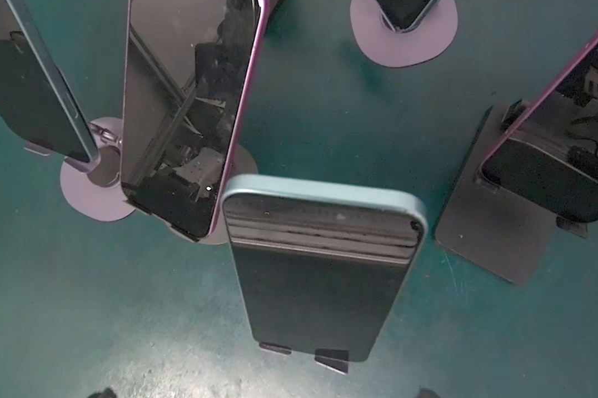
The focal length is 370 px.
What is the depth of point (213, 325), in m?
0.294
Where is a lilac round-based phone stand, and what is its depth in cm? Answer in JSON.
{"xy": [397, 50], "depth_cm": 30.5}
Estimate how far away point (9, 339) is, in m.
0.314
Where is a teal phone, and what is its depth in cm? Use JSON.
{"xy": [327, 242], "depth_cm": 13.6}
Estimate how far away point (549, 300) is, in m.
0.266
